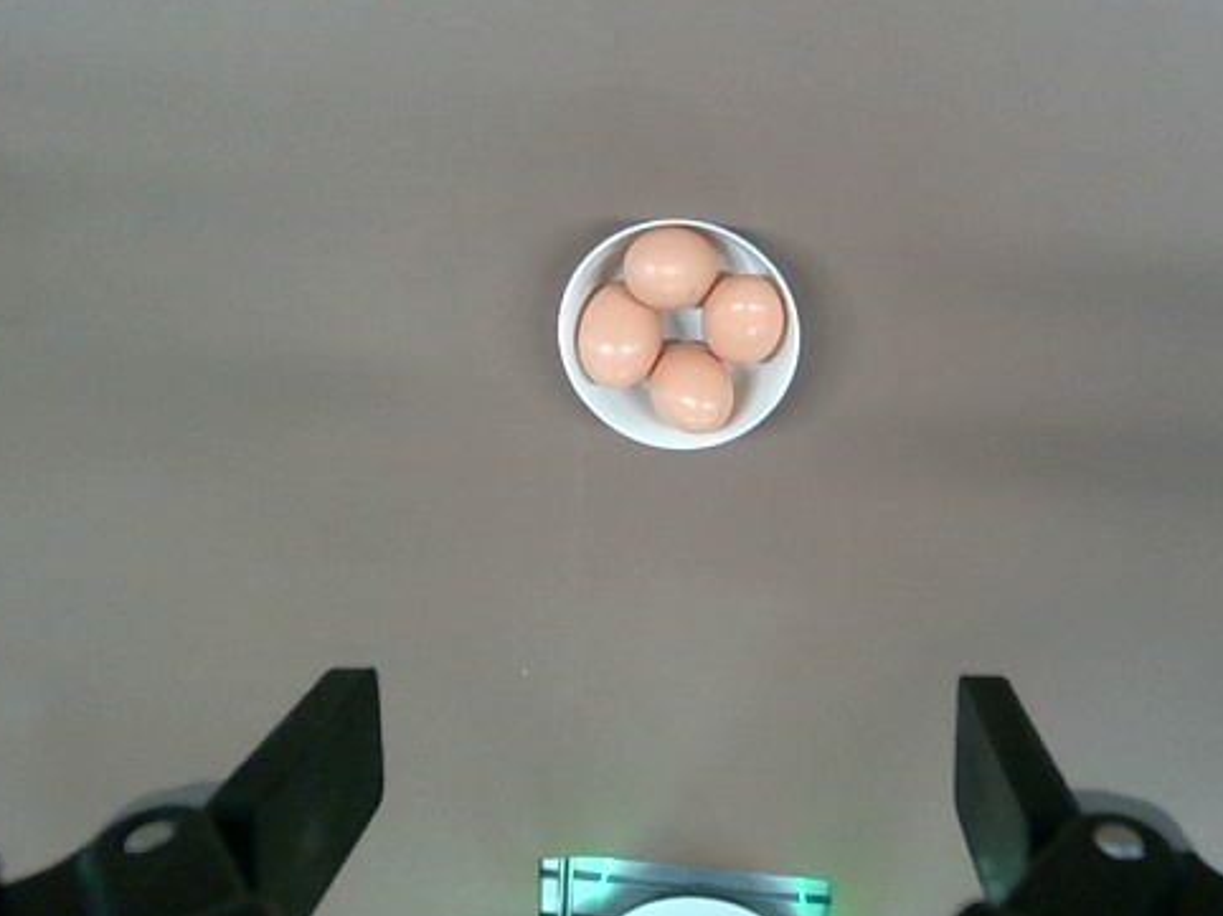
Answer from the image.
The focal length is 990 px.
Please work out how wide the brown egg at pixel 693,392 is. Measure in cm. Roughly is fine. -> About 4 cm
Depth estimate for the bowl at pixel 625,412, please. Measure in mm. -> About 502 mm
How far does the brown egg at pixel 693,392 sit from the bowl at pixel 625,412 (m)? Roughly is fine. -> About 0.04 m
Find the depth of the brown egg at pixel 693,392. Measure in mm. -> About 487 mm
